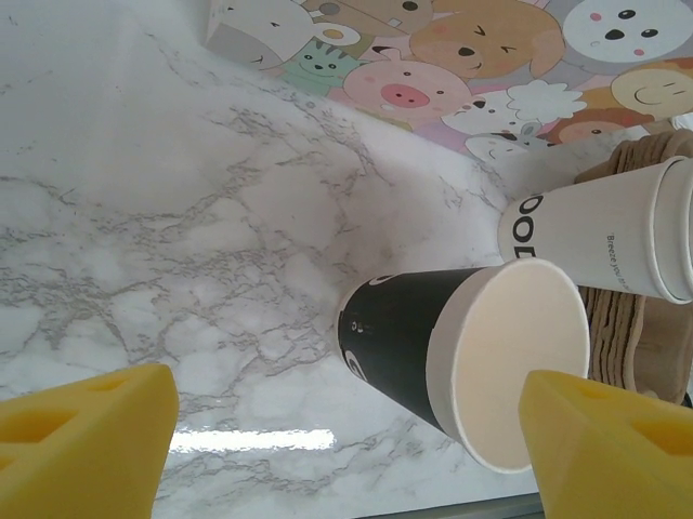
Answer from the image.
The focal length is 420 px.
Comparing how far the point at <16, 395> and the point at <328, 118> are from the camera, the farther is the point at <328, 118>.
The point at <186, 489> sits 21 cm from the camera.
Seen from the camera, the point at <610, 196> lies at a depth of 25 cm.
